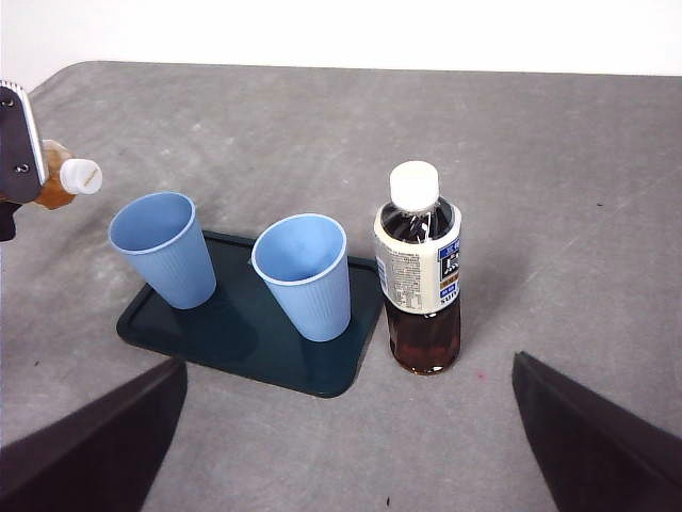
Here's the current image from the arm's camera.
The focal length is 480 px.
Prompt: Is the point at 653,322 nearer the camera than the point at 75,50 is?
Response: Yep.

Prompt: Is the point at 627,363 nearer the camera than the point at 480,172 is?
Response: Yep.

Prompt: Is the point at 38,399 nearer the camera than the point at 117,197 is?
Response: Yep.

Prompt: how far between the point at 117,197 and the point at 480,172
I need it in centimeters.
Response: roughly 49 cm

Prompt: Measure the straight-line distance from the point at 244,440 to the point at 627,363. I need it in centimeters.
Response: That's roughly 34 cm.

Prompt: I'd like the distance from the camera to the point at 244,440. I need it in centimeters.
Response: It's roughly 42 cm from the lens.

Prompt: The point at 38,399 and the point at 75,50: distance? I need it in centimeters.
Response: Straight line: 76 cm.

